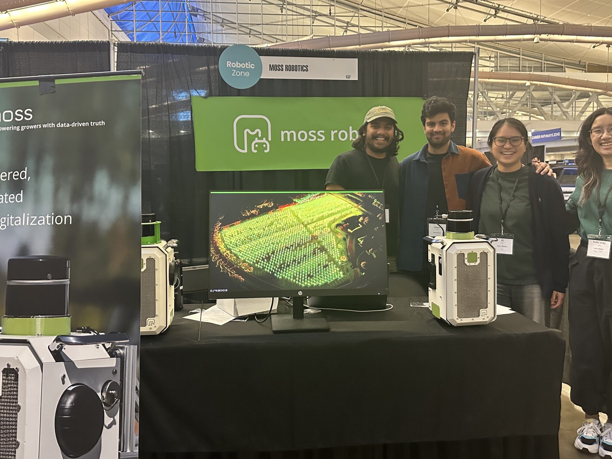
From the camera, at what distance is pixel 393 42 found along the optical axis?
9770 mm

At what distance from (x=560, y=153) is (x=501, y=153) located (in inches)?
383

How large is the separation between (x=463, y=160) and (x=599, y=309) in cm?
104

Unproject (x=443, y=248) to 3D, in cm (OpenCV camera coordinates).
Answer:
(53, 7, 183)

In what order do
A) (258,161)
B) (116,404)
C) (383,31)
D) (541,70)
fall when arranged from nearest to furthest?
(116,404) < (258,161) < (383,31) < (541,70)

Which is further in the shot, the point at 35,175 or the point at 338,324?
the point at 338,324

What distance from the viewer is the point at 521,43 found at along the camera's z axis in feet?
43.9

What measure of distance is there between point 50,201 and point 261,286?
838 millimetres

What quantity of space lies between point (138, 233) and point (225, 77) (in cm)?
190

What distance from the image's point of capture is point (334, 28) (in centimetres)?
1377

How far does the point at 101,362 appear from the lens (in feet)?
3.56

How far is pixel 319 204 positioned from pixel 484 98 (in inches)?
536

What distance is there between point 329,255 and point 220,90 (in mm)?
1528

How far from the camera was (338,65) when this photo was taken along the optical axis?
9.61ft

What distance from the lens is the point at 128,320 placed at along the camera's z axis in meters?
1.21

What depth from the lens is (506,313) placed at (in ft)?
6.66

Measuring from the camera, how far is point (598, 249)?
2254mm

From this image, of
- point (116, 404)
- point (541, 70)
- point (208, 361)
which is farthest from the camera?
point (541, 70)

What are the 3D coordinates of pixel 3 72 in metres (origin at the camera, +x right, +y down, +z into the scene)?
(-1.81, -0.94, 2.84)

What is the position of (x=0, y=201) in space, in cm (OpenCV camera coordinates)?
(-78, -7, 122)

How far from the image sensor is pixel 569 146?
10.2 metres

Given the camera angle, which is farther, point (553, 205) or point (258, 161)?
point (258, 161)

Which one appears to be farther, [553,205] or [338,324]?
[553,205]
